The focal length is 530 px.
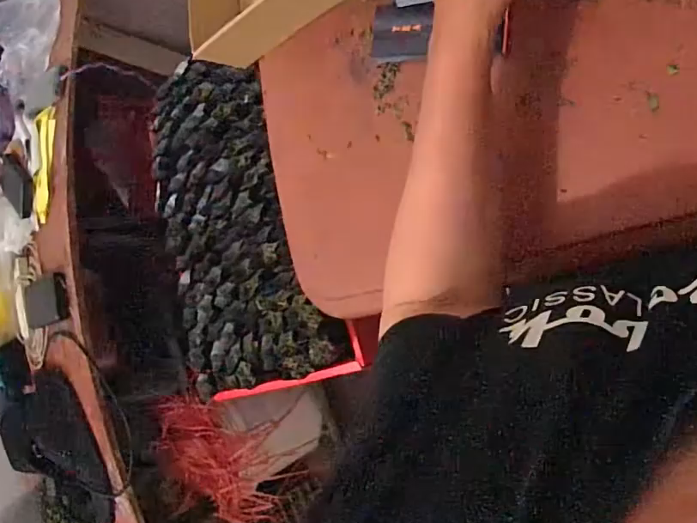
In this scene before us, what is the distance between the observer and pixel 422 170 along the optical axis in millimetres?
348

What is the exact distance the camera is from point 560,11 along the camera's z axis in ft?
1.202

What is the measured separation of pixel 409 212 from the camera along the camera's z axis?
36.1 centimetres

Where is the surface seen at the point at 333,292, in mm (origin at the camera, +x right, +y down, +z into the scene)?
(-17, 33, 587)

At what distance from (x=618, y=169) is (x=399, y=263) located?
18.2 cm

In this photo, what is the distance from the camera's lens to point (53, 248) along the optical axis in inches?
31.89

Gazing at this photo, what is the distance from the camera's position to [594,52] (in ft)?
1.171

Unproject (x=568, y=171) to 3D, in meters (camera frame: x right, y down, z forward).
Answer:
(0.171, -0.071, 0.386)

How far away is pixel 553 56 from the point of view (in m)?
0.377

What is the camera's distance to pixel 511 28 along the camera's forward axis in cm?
39.3

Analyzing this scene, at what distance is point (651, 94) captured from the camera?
0.336 m

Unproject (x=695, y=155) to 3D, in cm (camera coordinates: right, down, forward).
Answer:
(25.1, -7.8, 32.1)

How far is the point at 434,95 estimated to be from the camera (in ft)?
1.101

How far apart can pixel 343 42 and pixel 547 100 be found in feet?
0.747
